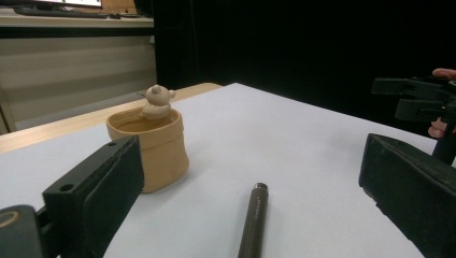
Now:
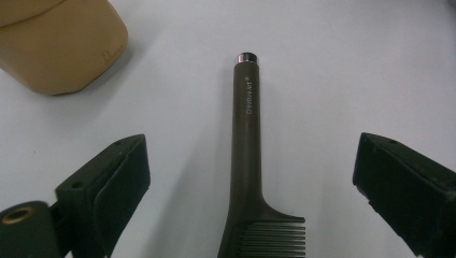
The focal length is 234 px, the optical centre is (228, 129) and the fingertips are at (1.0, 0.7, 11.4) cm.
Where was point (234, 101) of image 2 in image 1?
[247, 211]
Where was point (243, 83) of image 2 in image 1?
[255, 200]
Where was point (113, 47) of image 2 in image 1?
[179, 170]
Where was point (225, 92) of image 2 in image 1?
[243, 208]
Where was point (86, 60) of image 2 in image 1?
[163, 174]
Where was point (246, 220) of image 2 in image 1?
out of view
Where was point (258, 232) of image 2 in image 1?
out of view
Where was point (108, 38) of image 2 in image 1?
[178, 164]
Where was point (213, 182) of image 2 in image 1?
out of view
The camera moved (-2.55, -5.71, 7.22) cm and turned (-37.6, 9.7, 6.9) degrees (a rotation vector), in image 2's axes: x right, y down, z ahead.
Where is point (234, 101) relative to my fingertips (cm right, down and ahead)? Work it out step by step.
In image 1: (247, 211)
Lens distortion: small
Corrected for the turn = (247, 211) rotated by (37.6, -9.7, -6.9) degrees = (206, 51)
Shift in y = 51 - 101 = -50 px
Pixels from centre = 51 - 129 = -78 px
Depth = (focal length * move down - pixels from centre * move ahead) / shift = (234 * (-5.71) - (-78) * 7.22) / (-50) = (-1336.14 - (-563.16)) / (-50) = -772.98 / (-50) = 15.5 cm
Right of the camera = (x - centre x) * depth / focal length = (234 - 228) * 15.5 / 234 = 0.4 cm
Down from the camera = (y - centre y) * depth / focal length = (101 - 129) * 15.5 / 234 = -1.9 cm
From the fingertips = (right, down, depth) - fingertips = (0.4, -1.9, 15.5) - (1.0, 0.7, 11.4) = (-0.6, -2.6, 4.1) cm
If I closed now, would that point be between the fingertips? no
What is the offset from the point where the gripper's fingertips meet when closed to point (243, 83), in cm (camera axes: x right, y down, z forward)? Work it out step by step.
In image 1: (255, 200)
Lens distortion: small
Corrected for the turn = (255, 200) rotated by (37.6, -9.7, -6.9) degrees = (213, 39)
Shift in y = 39 - 83 = -44 px
Pixels from centre = 39 - 129 = -90 px
Depth = (focal length * move down - pixels from centre * move ahead) / shift = (234 * (-5.71) - (-90) * 7.22) / (-44) = (-1336.14 - (-649.8)) / (-44) = -686.34 / (-44) = 15.6 cm
Right of the camera = (x - centre x) * depth / focal length = (243 - 228) * 15.6 / 234 = 1.0 cm
Down from the camera = (y - centre y) * depth / focal length = (83 - 129) * 15.6 / 234 = -3.1 cm
From the fingertips = (right, down, depth) - fingertips = (1.0, -3.1, 15.6) - (1.0, 0.7, 11.4) = (0.0, -3.8, 4.2) cm
If I closed now, would that point be between the fingertips? no
